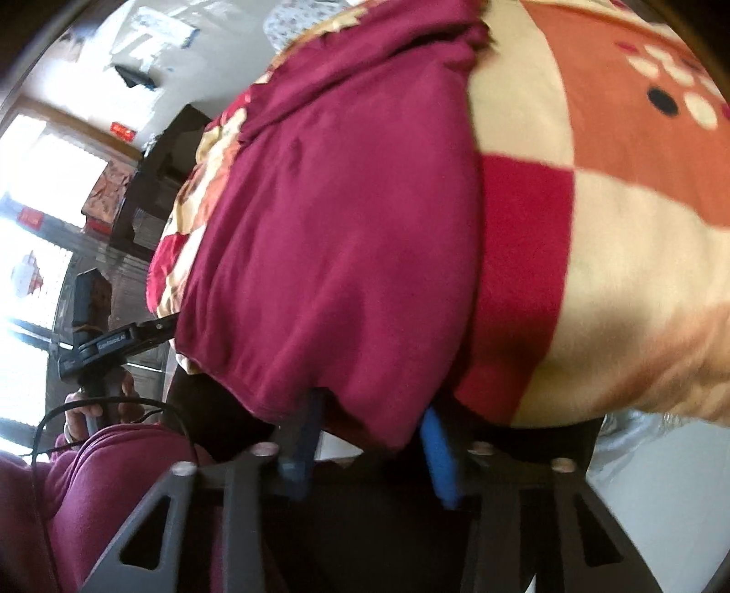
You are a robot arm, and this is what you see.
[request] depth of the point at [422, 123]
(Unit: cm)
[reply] 13.5 cm
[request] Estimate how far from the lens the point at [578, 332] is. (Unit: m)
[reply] 0.085 m
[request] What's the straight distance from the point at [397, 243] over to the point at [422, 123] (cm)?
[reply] 8.7 cm
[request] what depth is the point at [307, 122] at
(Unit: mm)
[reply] 230 mm
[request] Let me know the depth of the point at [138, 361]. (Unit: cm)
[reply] 176.3 cm
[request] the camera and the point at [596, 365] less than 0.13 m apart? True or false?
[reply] true
